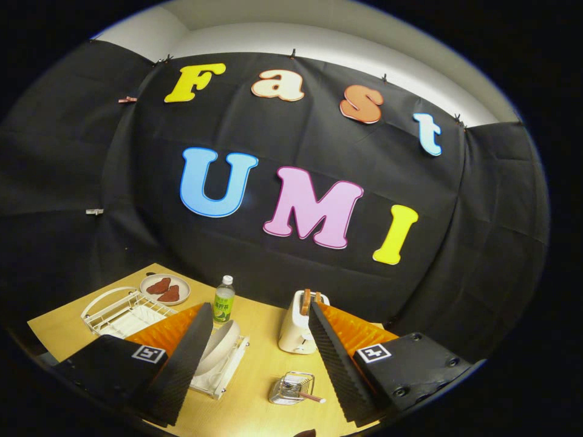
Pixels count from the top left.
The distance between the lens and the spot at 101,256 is 64.8 centimeters.
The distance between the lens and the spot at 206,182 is 75.6 centimeters.
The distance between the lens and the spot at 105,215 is 69.0 centimeters.
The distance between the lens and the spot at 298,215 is 78.3 centimeters.
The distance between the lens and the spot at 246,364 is 38.6 centimeters.
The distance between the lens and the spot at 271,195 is 77.2 centimeters.
